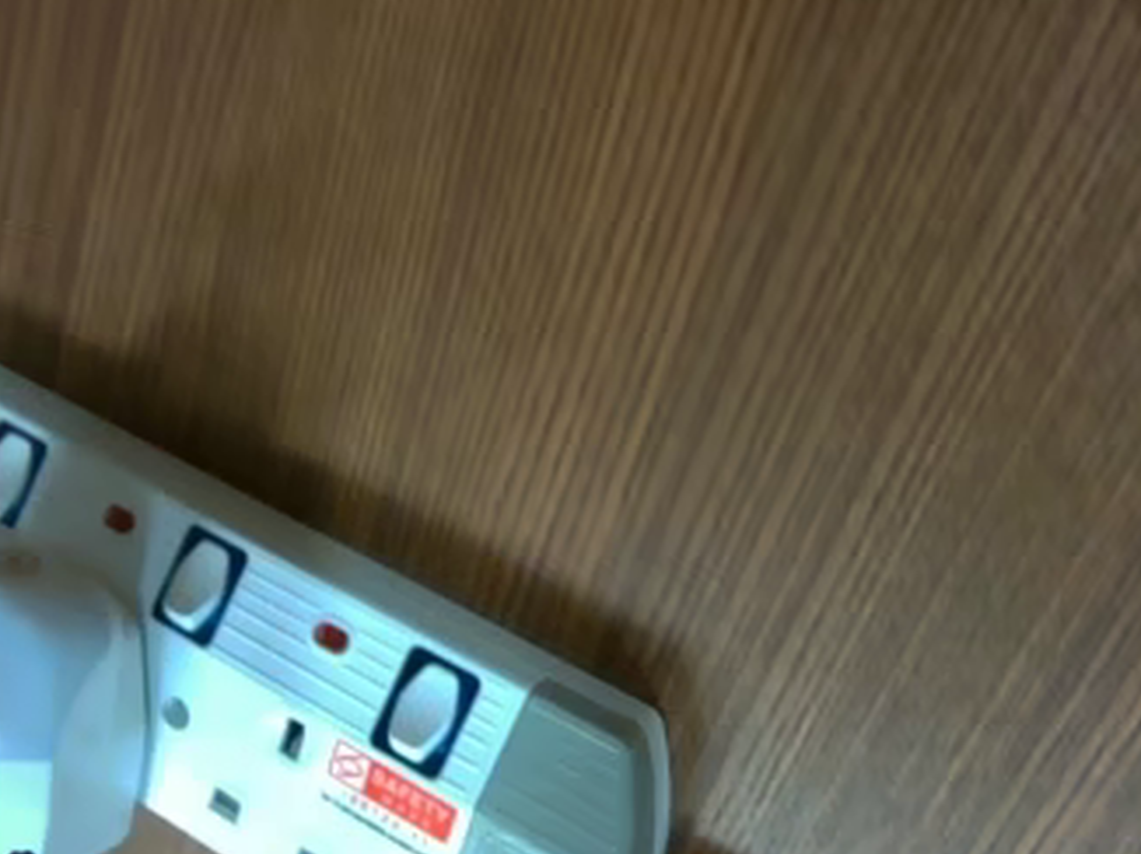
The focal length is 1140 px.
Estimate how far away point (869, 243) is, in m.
0.183
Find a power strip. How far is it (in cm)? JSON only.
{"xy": [397, 761], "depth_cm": 21.0}
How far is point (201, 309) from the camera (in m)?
0.239
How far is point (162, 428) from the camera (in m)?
0.250
